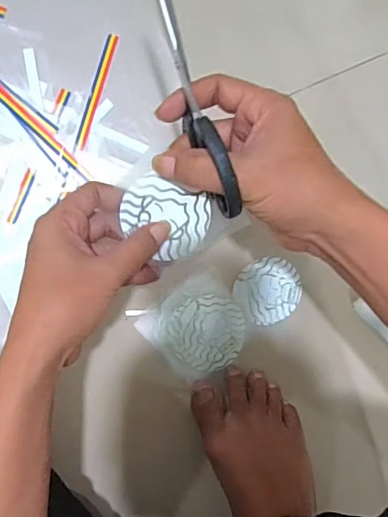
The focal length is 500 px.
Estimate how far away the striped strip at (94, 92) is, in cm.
49.9
